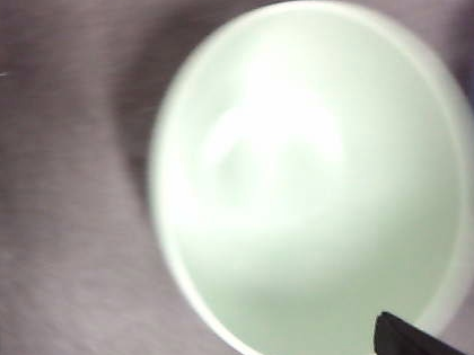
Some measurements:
Query: Please find the distance between the green bowl at [315, 184] and the gripper's fingertips. (in mm)
Result: 136
